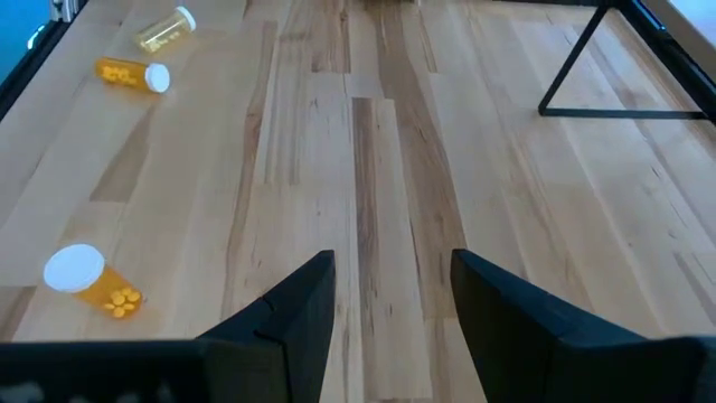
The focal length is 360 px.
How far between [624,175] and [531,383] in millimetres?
368

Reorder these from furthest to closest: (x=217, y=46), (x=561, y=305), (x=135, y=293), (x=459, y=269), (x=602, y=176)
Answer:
1. (x=217, y=46)
2. (x=602, y=176)
3. (x=135, y=293)
4. (x=459, y=269)
5. (x=561, y=305)

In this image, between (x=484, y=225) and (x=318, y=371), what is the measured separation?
0.25 metres

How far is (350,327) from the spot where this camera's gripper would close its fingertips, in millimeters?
156

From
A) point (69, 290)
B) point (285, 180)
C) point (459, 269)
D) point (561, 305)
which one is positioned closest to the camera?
point (561, 305)

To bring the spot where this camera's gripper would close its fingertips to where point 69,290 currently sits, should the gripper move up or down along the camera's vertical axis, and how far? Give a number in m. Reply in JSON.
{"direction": "down", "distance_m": 0.028}

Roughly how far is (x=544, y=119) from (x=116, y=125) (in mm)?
423

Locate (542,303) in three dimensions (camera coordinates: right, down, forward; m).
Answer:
(0.035, 0.020, 0.071)

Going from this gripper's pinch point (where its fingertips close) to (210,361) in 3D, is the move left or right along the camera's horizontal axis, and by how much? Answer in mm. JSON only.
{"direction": "left", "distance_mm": 26}

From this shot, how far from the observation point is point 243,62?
39.4 centimetres

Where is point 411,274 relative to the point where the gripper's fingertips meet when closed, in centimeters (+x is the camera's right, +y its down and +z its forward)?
(2.4, 3.6, 16.5)

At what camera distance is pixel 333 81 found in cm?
39.0

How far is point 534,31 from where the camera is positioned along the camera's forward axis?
0.48m

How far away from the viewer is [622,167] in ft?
1.17

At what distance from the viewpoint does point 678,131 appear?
39.5cm

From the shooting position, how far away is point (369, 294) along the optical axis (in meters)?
0.26

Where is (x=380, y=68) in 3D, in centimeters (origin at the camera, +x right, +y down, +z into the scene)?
(1.7, -15.1, 41.0)

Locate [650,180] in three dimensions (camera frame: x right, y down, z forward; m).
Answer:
(0.278, -0.021, 0.350)

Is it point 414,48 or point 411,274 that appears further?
point 414,48

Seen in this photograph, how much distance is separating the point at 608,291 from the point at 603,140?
0.17 m

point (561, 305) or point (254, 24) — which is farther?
point (254, 24)

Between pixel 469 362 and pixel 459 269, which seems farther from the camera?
pixel 469 362

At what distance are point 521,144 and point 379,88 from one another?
15.7 cm

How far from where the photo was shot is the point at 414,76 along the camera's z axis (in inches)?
16.04

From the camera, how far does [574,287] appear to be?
0.28 m

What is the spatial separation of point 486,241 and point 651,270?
0.14m

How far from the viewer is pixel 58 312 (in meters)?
0.24
